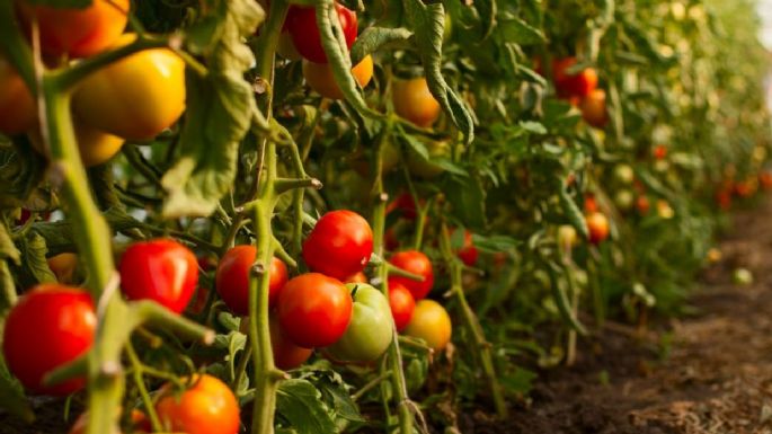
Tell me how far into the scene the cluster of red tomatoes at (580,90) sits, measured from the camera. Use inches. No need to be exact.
It's 73 in away.

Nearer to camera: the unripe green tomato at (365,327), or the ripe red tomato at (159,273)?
The ripe red tomato, I think.

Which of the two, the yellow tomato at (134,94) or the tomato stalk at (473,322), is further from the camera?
The tomato stalk.

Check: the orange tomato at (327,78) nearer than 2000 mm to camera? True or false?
true

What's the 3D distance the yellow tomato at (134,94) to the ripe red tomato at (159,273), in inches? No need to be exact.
Roughly 5 in in a straight line.

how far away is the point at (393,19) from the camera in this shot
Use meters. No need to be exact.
The depth is 1.16 m.

